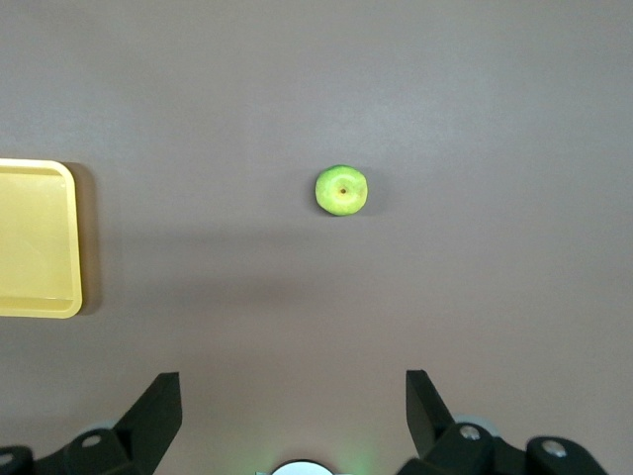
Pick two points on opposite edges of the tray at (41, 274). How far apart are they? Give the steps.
Actual size ~ 26.3 cm
Edge pixels: (41, 160), (41, 317)
Apparent size = 317 - 160 = 157 px
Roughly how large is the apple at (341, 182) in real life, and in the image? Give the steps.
Actual size ~ 7.6 cm
Edge pixels: (341, 164), (341, 215)
Apparent size = 215 - 164 = 51 px
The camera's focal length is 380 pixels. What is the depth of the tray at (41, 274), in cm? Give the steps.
Distance from the camera = focal length * actual size / apparent size = 380 * 26.3 / 157 = 63.7 cm
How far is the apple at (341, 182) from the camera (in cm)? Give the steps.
Distance from the camera = focal length * actual size / apparent size = 380 * 7.6 / 51 = 56.6 cm
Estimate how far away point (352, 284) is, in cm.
65.7
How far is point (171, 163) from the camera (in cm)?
62.8
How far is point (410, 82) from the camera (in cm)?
59.7
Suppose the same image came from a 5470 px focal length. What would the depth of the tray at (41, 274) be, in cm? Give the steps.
Distance from the camera = focal length * actual size / apparent size = 5470 * 26.3 / 157 = 916.3 cm
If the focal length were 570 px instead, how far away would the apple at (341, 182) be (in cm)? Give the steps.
Distance from the camera = focal length * actual size / apparent size = 570 * 7.6 / 51 = 84.9 cm
